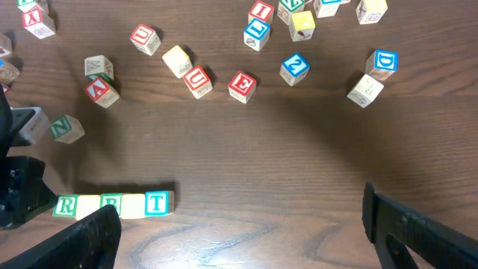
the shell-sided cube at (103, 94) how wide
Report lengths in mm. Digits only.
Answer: 42
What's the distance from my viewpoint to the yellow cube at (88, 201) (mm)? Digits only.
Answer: 313
